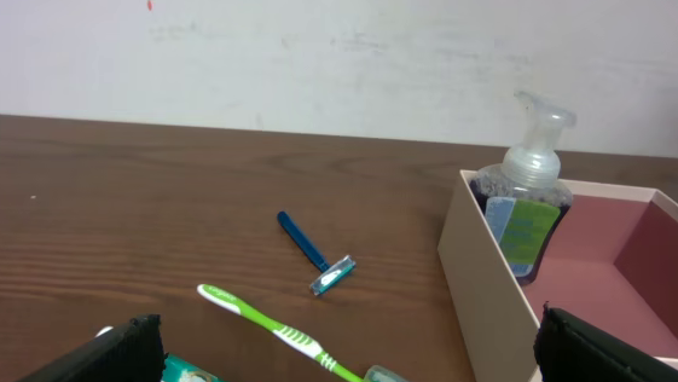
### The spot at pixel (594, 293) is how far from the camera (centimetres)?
36.1cm

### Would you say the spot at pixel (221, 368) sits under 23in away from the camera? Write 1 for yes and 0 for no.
1

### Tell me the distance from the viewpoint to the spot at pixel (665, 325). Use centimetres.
33.4cm

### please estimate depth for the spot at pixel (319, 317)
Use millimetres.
308mm

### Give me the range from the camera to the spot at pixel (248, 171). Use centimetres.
49.6cm

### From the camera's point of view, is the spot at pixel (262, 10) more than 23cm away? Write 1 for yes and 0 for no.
1

